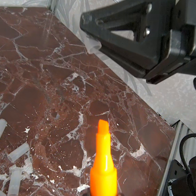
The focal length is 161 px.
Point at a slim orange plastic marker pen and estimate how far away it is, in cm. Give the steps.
Pixel: (103, 179)
Opposite edges: (90, 187), (117, 187)
Size in pixels = 117 - 90 = 27 px
Physical size ≈ 1.4 cm
Depth = focal length · physical size / size in pixels = 161 · 1.4 / 27 = 8.3 cm
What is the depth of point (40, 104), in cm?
38.5
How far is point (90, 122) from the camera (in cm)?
42.8
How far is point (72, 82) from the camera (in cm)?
48.4
